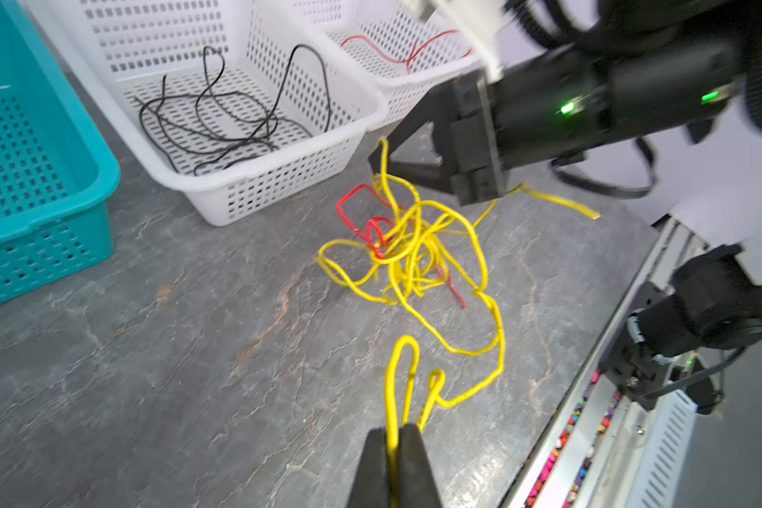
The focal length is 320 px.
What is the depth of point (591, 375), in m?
0.40
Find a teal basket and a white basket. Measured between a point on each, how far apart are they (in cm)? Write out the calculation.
Teal basket: pixel (17, 162), depth ≈ 34.6 cm
White basket: pixel (129, 30), depth ≈ 42.3 cm
Gap in the image plane ≈ 19.2 cm
Depth gap = 42.3 - 34.6 = 7.7 cm
Straight-line distance = √(gap in the image plane² + depth gap²) = √(19.2² + 7.7²) = 20.7 cm
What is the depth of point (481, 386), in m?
0.35
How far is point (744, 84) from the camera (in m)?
0.14
